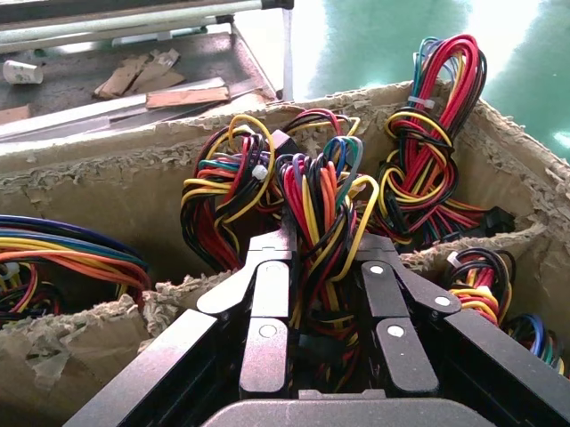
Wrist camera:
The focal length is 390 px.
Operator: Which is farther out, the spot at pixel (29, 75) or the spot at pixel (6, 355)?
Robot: The spot at pixel (29, 75).
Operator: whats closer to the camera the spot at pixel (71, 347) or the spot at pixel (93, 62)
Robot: The spot at pixel (71, 347).
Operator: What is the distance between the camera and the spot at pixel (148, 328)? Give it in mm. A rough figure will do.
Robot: 150 mm.
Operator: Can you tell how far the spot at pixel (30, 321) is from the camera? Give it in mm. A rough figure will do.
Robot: 153 mm.
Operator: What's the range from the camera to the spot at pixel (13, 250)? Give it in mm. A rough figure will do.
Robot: 154 mm.
